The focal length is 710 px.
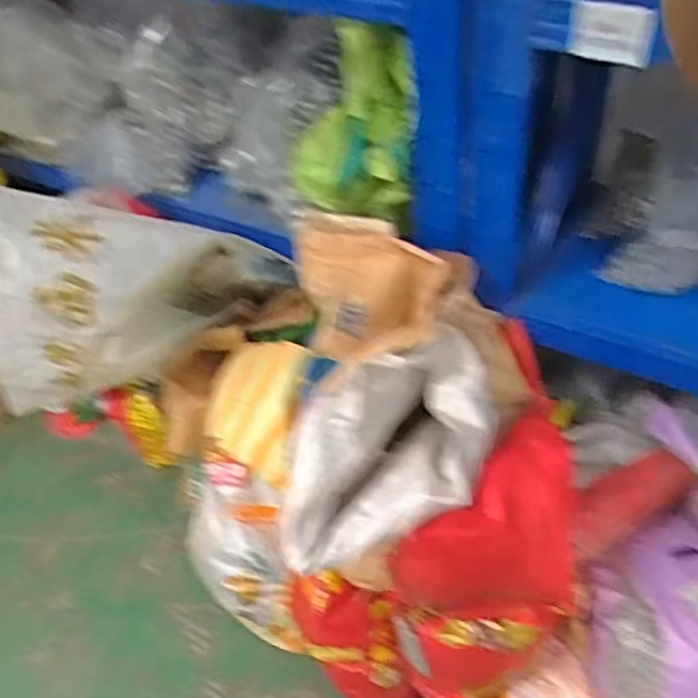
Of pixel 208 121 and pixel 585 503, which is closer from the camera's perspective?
pixel 585 503

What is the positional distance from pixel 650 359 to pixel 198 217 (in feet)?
3.17

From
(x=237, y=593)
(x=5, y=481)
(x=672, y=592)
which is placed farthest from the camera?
(x=5, y=481)

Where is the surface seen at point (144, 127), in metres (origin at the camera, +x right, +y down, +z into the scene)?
(-0.441, -0.471, 1.663)

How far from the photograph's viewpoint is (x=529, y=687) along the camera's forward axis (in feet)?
3.58

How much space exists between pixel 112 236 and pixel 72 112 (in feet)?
1.87

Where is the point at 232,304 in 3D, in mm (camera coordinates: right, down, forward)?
(-224, -79, 1424)

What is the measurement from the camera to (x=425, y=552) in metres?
0.82

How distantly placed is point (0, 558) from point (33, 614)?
189 millimetres

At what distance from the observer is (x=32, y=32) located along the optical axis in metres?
1.61

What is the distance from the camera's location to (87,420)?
6.343ft

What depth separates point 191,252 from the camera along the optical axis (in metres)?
1.33

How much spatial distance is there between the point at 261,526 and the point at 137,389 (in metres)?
0.56

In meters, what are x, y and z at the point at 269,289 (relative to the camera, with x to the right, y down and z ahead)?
(-0.153, -0.111, 1.452)

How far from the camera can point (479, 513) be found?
0.81 meters

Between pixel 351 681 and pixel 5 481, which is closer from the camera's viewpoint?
pixel 351 681

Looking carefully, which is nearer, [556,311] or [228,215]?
[556,311]

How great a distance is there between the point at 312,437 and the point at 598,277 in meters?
0.66

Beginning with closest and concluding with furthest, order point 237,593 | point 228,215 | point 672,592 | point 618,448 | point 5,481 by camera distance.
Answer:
point 672,592
point 618,448
point 237,593
point 228,215
point 5,481

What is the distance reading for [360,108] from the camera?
1.19 metres

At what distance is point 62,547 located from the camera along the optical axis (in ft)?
5.42

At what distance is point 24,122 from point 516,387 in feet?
4.09

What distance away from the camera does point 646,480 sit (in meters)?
1.15
